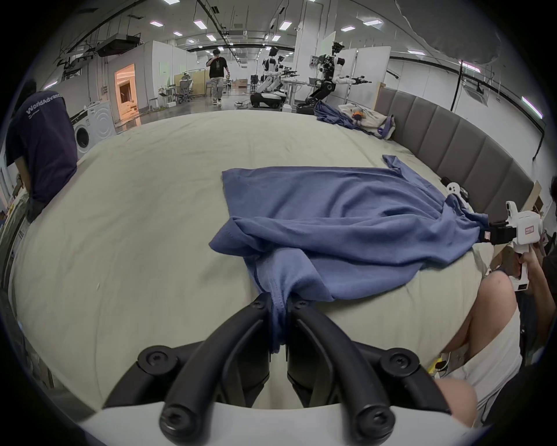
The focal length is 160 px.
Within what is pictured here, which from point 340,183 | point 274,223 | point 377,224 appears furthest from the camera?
point 340,183

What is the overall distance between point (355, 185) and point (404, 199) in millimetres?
114

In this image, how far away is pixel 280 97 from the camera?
3180 millimetres

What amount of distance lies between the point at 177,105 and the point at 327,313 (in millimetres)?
6671

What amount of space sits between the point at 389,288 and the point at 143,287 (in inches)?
10.83

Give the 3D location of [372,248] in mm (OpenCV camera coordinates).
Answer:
(111, 29, 174)

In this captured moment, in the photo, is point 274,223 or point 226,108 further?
point 226,108

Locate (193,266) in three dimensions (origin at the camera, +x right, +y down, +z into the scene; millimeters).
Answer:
(-90, 45, 158)

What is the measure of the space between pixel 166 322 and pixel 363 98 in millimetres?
3413

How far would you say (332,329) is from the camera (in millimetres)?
64

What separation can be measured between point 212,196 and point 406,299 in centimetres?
30.5

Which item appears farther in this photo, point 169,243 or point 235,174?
point 235,174

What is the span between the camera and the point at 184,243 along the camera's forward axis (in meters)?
0.17

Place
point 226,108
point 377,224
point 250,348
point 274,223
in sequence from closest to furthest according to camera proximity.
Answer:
point 250,348, point 274,223, point 377,224, point 226,108

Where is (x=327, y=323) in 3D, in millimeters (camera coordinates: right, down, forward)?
(24, 49, 69)

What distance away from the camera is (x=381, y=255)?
6.84 inches

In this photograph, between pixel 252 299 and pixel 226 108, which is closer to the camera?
pixel 252 299

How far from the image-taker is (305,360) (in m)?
0.06

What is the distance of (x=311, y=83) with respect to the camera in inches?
104.39

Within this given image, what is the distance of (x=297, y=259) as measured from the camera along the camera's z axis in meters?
0.14

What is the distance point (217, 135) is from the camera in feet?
1.45

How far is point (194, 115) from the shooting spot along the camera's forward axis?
0.69 m

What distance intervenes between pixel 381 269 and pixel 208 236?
21.1 cm
